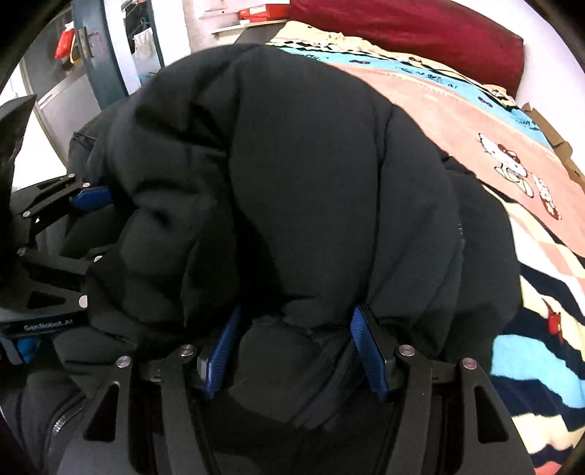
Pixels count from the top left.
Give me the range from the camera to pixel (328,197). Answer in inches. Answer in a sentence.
Relative to the camera, pixel (328,197) sits at a depth of 3.6 in.
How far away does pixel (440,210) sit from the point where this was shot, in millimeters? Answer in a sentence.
From the viewpoint of this photo, pixel (440,210) is 89 mm away.
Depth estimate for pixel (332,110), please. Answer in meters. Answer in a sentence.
The z-distance from the camera to pixel (332,110) is 0.088 m.
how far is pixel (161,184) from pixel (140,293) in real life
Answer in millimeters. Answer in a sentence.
A straight line from pixel (140,293) to pixel (161,184) would be 46 mm long.
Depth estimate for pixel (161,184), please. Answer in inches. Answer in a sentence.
Looking through the camera, pixel (161,184) is about 3.0 in away.
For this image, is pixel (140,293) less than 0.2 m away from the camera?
yes
